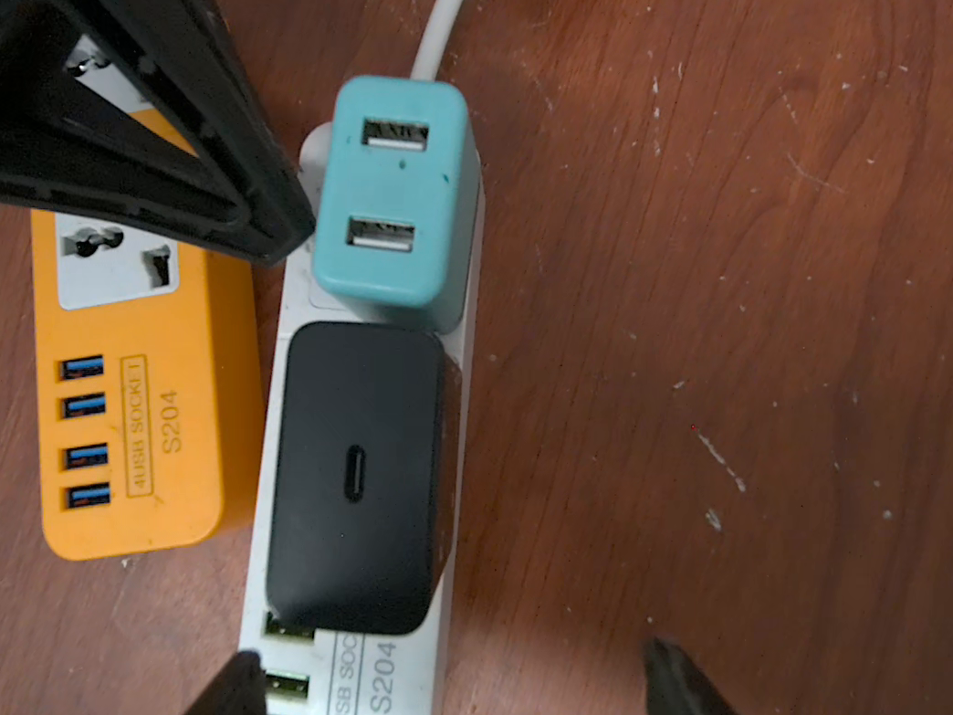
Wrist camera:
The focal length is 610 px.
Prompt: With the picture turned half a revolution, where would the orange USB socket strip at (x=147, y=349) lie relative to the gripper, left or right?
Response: right

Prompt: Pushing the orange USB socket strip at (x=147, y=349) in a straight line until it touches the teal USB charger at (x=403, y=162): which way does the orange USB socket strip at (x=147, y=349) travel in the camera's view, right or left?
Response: right

